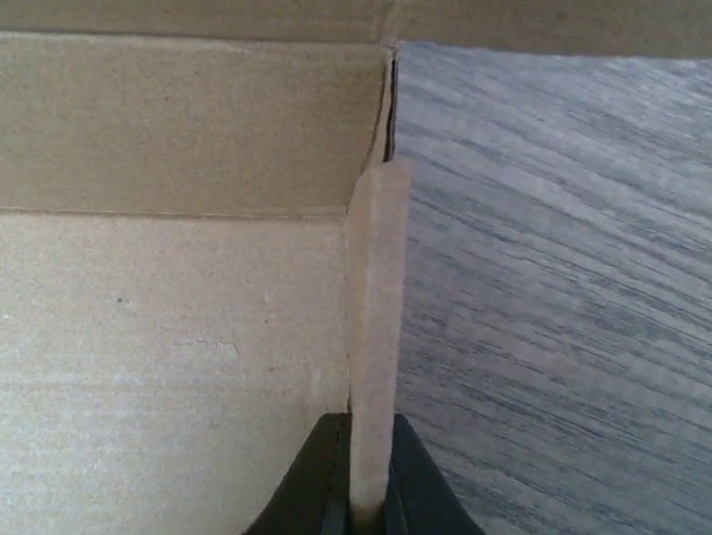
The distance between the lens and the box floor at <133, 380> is 119 millimeters.
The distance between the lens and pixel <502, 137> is 148 millimeters.
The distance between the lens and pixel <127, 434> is 116 millimeters.
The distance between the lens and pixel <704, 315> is 137 millimeters.
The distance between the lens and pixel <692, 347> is 134 millimeters.
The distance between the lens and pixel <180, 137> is 93 millimeters.
